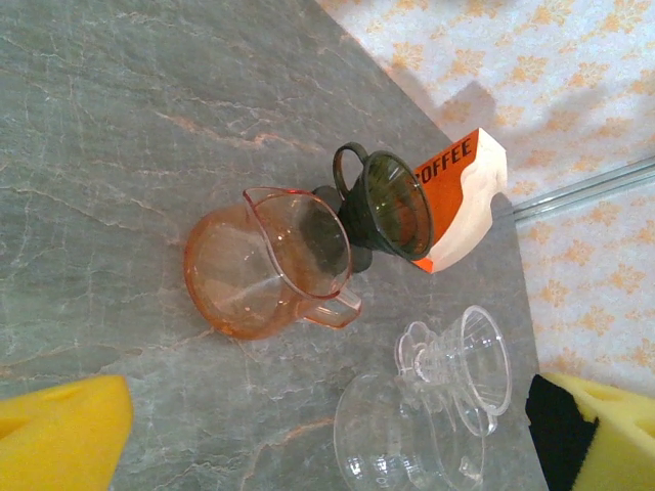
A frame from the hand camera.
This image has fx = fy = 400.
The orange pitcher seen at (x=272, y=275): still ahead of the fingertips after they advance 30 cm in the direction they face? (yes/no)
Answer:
No
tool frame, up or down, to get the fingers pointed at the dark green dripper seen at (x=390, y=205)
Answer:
The gripper should go down.
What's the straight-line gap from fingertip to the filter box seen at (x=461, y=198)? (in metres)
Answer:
I estimate 0.408 m.
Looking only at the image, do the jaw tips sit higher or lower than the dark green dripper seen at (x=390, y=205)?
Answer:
In the image, the jaw tips appear lower than the dark green dripper seen at (x=390, y=205).
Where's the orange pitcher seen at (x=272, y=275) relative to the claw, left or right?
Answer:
Left, that's it.
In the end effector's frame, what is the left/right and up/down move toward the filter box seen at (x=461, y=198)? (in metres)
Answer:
To line the gripper up with the filter box seen at (x=461, y=198) in its own frame, it should move 0.152 m right and 0.079 m down.
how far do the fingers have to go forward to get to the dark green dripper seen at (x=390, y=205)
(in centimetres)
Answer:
About 31.9 cm along the axis.
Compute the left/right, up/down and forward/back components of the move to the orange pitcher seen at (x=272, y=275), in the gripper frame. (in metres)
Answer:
It's 0.035 m left, 0.057 m down and 0.154 m forward in the gripper's frame.
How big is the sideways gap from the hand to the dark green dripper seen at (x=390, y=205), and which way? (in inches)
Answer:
Maybe 2.5 in right.
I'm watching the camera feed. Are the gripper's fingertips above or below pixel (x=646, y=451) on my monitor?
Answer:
In the picture, the gripper's fingertips are above pixel (x=646, y=451).
